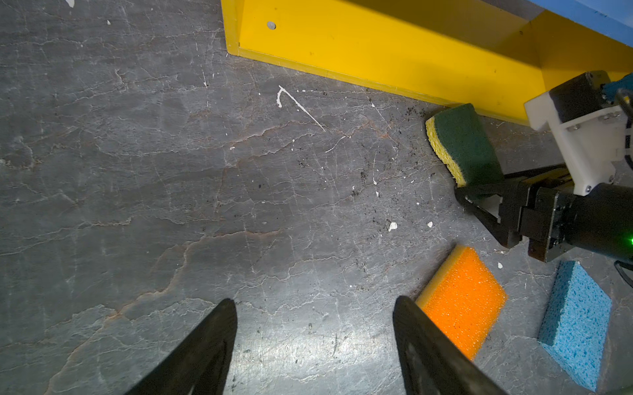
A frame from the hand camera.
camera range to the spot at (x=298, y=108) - 9.8 inches.
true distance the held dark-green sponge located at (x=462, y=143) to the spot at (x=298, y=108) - 8.3 inches.
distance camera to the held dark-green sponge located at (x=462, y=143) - 11.1 inches.
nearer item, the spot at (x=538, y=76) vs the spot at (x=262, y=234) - The spot at (x=262, y=234).
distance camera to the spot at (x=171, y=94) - 8.5 inches.
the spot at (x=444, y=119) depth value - 11.1 inches.
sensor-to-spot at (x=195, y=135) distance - 8.4 inches.
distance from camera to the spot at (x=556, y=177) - 8.0 inches.
